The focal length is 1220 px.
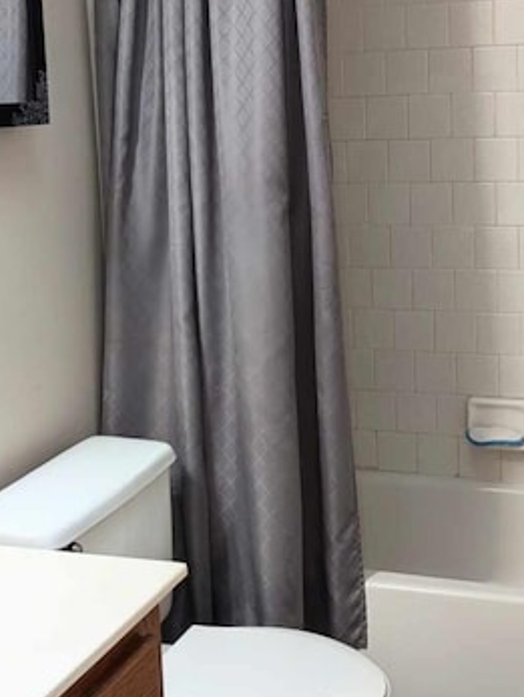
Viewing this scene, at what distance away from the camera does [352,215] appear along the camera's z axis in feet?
10.5

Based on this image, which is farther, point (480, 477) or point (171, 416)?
point (480, 477)

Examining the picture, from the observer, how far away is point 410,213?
10.3 ft

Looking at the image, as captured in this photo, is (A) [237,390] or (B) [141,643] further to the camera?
(A) [237,390]

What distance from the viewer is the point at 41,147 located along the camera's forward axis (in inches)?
95.3

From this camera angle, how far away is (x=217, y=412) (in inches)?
102

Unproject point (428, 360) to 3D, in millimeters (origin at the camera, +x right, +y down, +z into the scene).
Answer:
(437, 30, 3199)

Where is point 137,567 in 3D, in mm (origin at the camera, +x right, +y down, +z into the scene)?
(-168, 296, 1683)

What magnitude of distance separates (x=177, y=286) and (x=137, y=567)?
0.95 m

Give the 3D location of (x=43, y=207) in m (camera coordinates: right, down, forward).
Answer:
(-0.43, -0.28, 2.43)

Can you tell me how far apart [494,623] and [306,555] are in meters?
0.43

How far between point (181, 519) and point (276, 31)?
104cm

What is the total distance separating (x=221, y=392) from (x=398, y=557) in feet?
3.07

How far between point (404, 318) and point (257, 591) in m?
0.93

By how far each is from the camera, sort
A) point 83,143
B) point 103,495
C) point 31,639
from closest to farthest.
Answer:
point 31,639
point 103,495
point 83,143

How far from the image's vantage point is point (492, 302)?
3.11m

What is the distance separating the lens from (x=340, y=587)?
265cm

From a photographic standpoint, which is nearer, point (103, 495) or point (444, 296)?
point (103, 495)

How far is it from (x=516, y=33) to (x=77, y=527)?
5.49 ft

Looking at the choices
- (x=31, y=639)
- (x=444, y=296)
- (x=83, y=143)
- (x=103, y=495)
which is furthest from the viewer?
(x=444, y=296)

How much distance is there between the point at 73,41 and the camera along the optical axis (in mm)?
2547

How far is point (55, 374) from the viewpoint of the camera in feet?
8.16

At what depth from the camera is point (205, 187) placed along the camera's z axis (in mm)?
2511
